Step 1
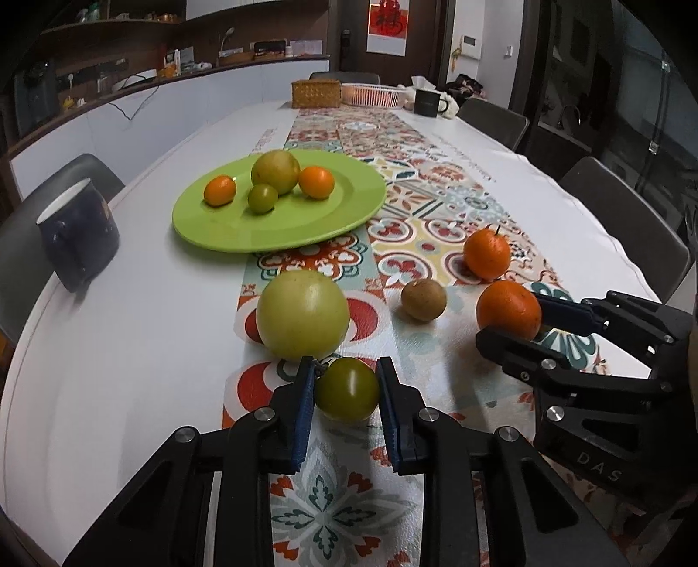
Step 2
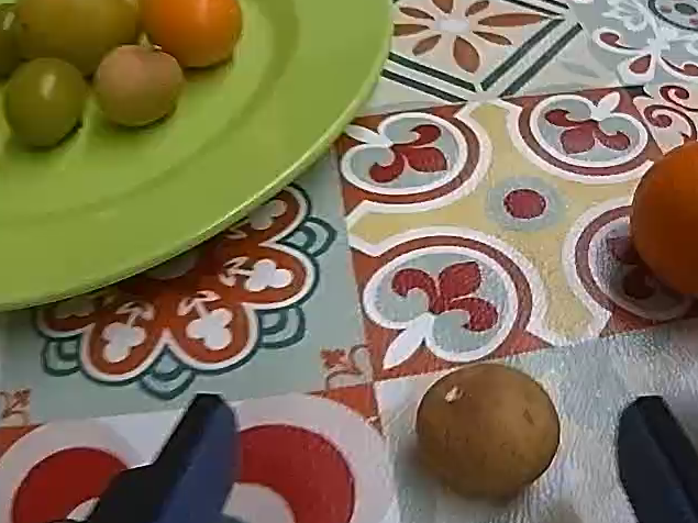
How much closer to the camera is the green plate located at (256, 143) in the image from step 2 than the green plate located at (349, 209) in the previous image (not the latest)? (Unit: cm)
4.5 centimeters

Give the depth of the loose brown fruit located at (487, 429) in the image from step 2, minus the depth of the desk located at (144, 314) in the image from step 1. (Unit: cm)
-3.8 centimeters

